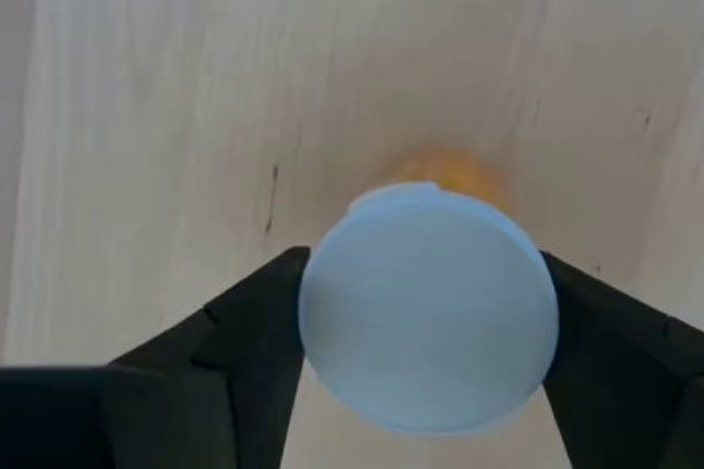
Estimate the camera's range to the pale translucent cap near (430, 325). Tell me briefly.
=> About 8.7 centimeters.
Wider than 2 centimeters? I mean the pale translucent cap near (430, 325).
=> yes
